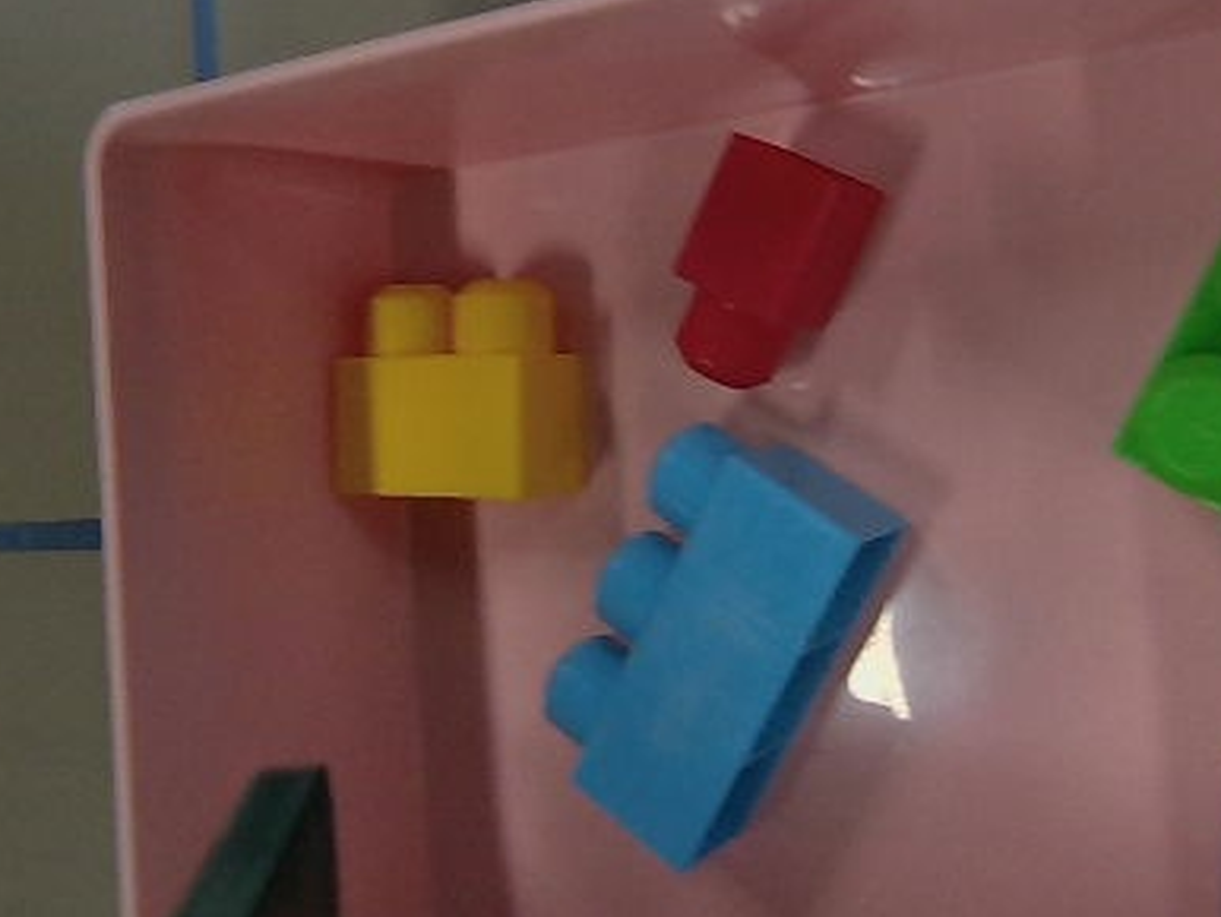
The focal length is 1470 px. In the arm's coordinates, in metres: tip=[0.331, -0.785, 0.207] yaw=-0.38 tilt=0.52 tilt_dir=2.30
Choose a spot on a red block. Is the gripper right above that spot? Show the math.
Red block: at (779, 226)
Where the gripper would land: (1126, 605)
Gap right in the picture ≈ -0.070 m
Gap up in the picture ≈ 0.091 m
Picture right, in the arm's axes = (cos(yaw), sin(yaw)) = (cos(-0.38), sin(-0.38)) = (0.929, -0.371)
Picture up, in the arm's axes = (-sin(yaw), cos(yaw)) = (0.371, 0.929)
Move = gap right · picture right + gap up · picture up = -0.070 · (0.929, -0.371) + 0.091 · (0.371, 0.929) = (-0.031, 0.111) m
Goal = tip + move = (0.331, -0.785) + (-0.031, 0.111) = (0.300, -0.674) m
Distance to move = √((-0.031)² + 0.111²) = 0.115 m
Lined up (within 0.02 m)? 0.115 ≥ 0.02, so no
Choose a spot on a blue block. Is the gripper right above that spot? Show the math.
Blue block: at (681, 706)
Where the gripper would land: (1126, 605)
Gap right in the picture ≈ -0.098 m
Gap up in the picture ≈ -0.023 m
Picture right, in the arm's axes = (cos(yaw), sin(yaw)) = (cos(-0.38), sin(-0.38)) = (0.929, -0.371)
Picture up, in the arm's axes = (-sin(yaw), cos(yaw)) = (0.371, 0.929)
Move = gap right · picture right + gap up · picture up = -0.098 · (0.929, -0.371) + (-0.023) · (0.371, 0.929) = (-0.100, 0.015) m
Goal = tip + move = (0.331, -0.785) + (-0.100, 0.015) = (0.231, -0.770) m
Distance to move = √((-0.100)² + 0.015²) = 0.101 m
Lined up (within 0.02 m)? 0.101 ≥ 0.02, so no
